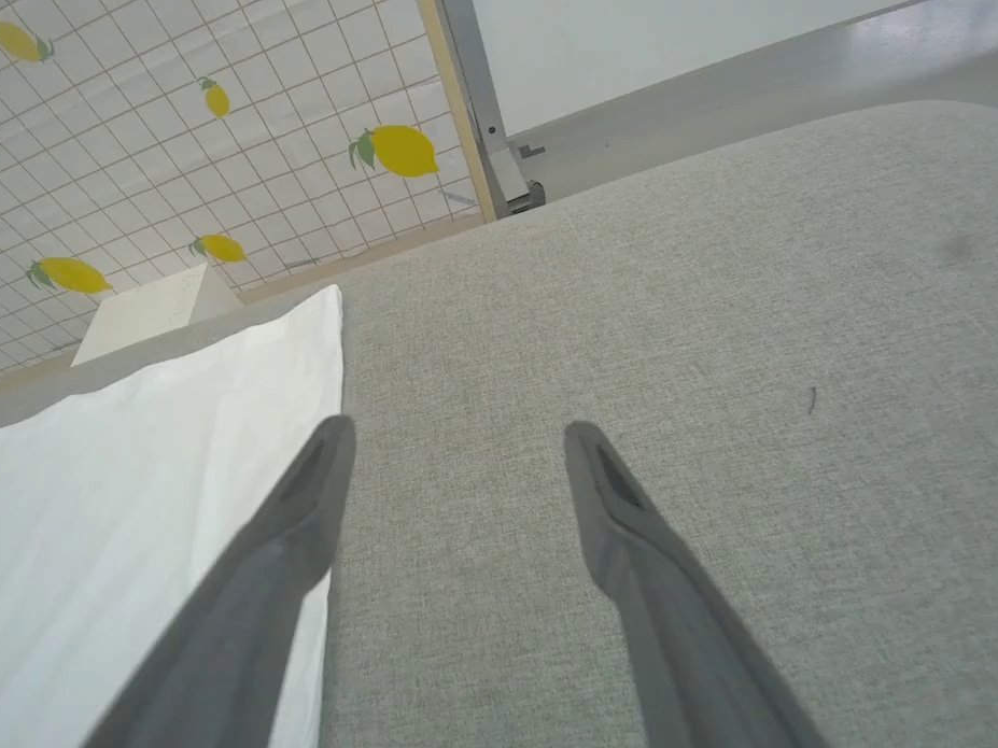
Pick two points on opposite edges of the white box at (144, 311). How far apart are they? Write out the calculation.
True size ~ 23.6 cm
Edges: (86, 331), (226, 284)
Size in the image = sqrt((226 - 86)**2 + (331 - 284)**2) = 148 px
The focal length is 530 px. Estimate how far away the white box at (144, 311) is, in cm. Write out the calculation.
Distance = focal length * true size / size in the image = 530 * 23.6 / 148 = 84.5 cm
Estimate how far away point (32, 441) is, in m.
0.324
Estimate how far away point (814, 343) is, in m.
0.207
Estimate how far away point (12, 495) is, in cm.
29.8
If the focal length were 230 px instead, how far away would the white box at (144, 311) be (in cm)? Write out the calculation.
Distance = focal length * true size / size in the image = 230 * 23.6 / 148 = 36.7 cm
